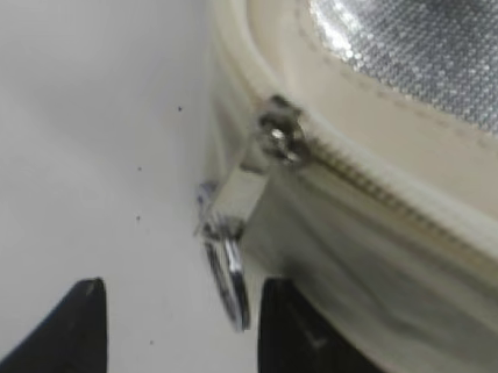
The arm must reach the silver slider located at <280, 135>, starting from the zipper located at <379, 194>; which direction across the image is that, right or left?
left

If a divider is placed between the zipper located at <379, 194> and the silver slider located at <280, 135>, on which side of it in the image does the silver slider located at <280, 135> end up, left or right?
left

